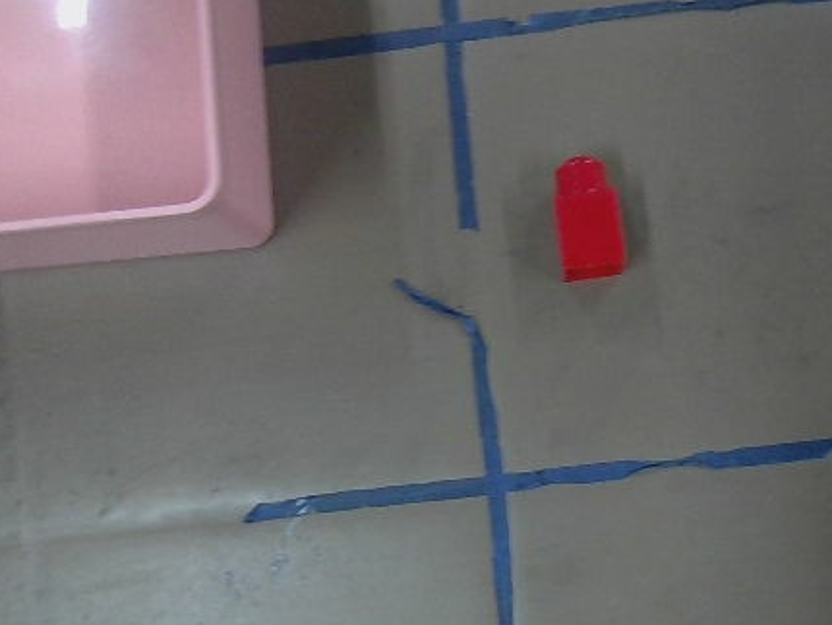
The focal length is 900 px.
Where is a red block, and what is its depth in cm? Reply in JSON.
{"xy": [589, 209], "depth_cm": 44.2}
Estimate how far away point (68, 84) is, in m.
0.476
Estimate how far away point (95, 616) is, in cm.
47.6
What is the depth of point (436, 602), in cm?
47.3
